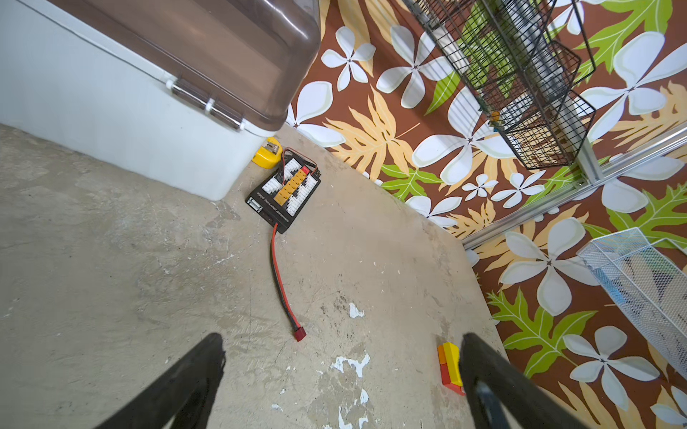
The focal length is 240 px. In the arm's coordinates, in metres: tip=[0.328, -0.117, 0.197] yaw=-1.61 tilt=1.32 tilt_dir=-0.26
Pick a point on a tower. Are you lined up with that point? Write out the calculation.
Tower: pixel (450, 362)
Going straight down, the gripper lands at: (191, 410)
Offset right in the image ≈ 0.386 m
Offset up in the image ≈ 0.087 m
Image right, in the arm's axes = (cos(yaw), sin(yaw)) = (cos(-1.61), sin(-1.61)) = (-0.039, -0.999)
Image up, in the arm's axes = (-sin(yaw), cos(yaw)) = (0.999, -0.039)
Move = offset right * image right + offset up * image up = 0.386 * (-0.039, -0.999) + 0.087 * (0.999, -0.039) = (0.072, -0.389) m
New position = tip + move = (0.328, -0.117) + (0.072, -0.389) = (0.400, -0.506) m
Distance to move = sqrt(0.072^2 + (-0.389)^2) = 0.396 m
Lined up (within 0.02 m)? 0.396 >= 0.02, so no
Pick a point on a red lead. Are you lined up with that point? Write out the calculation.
Red lead: pixel (278, 274)
Going straight down, the gripper lands at: (191, 410)
Offset right in the image ≈ 0.047 m
Offset up in the image ≈ 0.129 m
Image right, in the arm's axes = (cos(yaw), sin(yaw)) = (cos(-1.61), sin(-1.61)) = (-0.039, -0.999)
Image up, in the arm's axes = (-sin(yaw), cos(yaw)) = (0.999, -0.039)
Move = offset right * image right + offset up * image up = 0.047 * (-0.039, -0.999) + 0.129 * (0.999, -0.039) = (0.127, -0.052) m
New position = tip + move = (0.328, -0.117) + (0.127, -0.052) = (0.455, -0.169) m
Distance to move = sqrt(0.127^2 + (-0.052)^2) = 0.137 m
Lined up (within 0.02 m)? 0.137 >= 0.02, so no
